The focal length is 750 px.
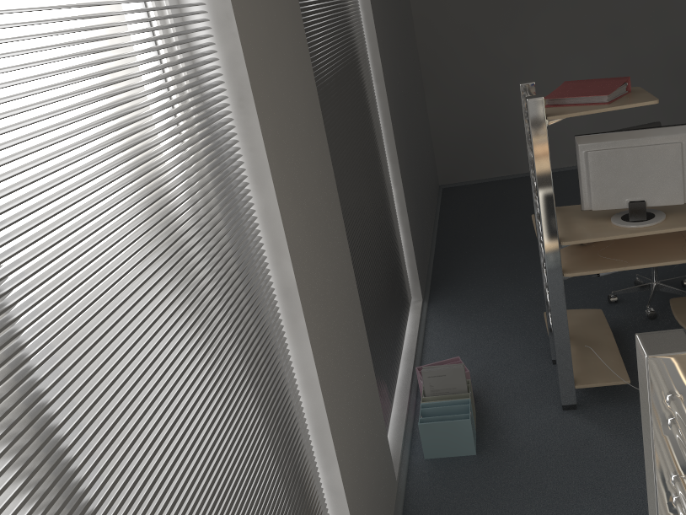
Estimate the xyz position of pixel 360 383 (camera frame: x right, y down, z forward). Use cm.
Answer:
(7, 48, 288)

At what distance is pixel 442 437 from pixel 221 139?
6.84ft

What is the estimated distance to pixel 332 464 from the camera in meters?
2.40

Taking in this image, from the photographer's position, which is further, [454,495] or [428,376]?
[428,376]

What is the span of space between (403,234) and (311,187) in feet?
8.49

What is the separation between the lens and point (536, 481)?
10.6 ft

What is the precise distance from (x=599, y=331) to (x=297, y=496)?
8.16ft

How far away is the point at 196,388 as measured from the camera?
1.59 meters

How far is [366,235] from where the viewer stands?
149 inches

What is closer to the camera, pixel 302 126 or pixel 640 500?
pixel 302 126

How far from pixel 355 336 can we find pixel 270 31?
120 cm

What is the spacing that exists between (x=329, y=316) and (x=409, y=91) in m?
4.00

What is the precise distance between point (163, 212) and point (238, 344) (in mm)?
444

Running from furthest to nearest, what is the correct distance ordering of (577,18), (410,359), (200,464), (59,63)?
(577,18) > (410,359) > (200,464) > (59,63)

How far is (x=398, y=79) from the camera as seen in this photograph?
18.0 ft

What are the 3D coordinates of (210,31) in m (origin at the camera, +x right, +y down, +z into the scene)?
(-0.35, -0.59, 1.98)

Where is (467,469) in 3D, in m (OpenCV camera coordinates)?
(0.57, 0.97, 3.42)

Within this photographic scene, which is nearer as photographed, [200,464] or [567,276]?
[200,464]

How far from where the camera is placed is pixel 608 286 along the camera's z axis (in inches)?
194

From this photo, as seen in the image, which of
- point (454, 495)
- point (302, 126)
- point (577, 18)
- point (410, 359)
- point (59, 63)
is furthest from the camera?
point (577, 18)

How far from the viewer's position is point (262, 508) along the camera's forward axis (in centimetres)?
188

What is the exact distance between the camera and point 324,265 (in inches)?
101

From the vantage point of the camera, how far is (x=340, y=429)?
8.14 feet
